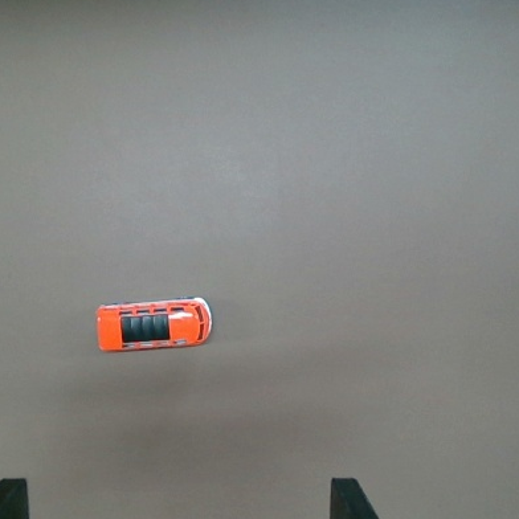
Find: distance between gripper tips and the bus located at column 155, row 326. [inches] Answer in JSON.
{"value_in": 15.0}

